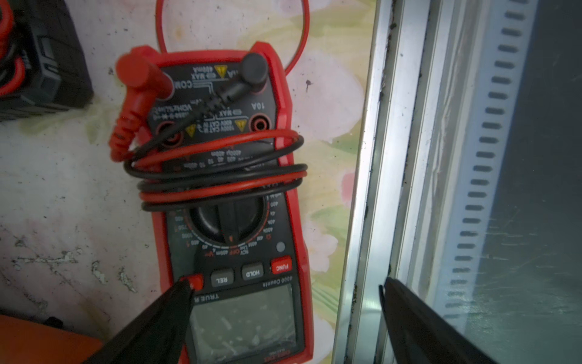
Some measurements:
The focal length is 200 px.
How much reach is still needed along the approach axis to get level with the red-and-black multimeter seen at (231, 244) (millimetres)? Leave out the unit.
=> 16
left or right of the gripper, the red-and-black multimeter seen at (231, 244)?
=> left
